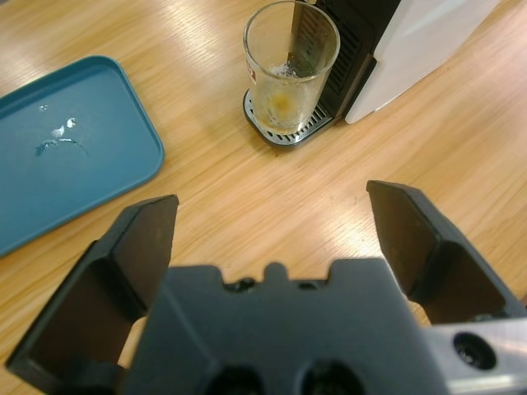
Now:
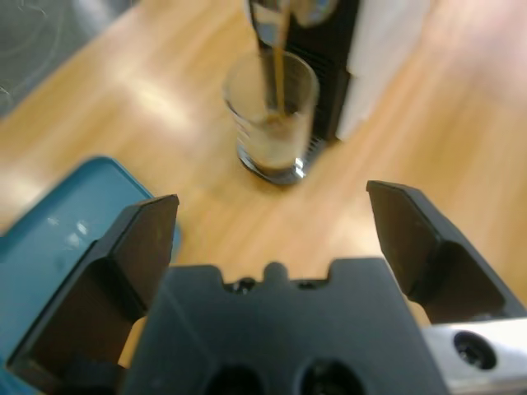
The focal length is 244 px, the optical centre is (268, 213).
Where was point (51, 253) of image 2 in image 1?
[33, 141]
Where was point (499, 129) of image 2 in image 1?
[496, 163]
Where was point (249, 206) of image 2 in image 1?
[239, 157]
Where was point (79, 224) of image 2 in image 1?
[70, 121]
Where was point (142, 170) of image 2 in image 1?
[144, 87]
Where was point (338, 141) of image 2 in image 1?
[345, 122]
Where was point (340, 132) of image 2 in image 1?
[350, 115]
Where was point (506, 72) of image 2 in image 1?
out of view
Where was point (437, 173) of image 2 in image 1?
[423, 184]
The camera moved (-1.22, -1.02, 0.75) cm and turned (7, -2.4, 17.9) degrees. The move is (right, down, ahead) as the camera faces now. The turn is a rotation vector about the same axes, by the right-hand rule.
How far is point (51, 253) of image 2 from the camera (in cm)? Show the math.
In image 1: (33, 141)
Lens distortion: small
Corrected for the turn = (33, 141) rotated by (-7, 2.4, -17.9) degrees = (48, 244)
Shift in y = 244 − 253 = -9 px, too small to triangulate
Estimated depth ≈ 26.9 cm
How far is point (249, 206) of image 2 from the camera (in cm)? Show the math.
In image 1: (239, 157)
Lens distortion: small
Corrected for the turn = (239, 157) rotated by (-7, 2.4, -17.9) degrees = (239, 197)
Shift in x = 239 − 249 = -10 px
Pixels from centre = 239 − 268 = -29 px
Depth = (focal length × move right − pixels from centre × move ahead) / shift = (244 × (-1.22) − (-29) × 0.75) / (-10) = (-297.68 − (-21.75)) / (-10) = -275.93 / (-10) = 27.6 cm
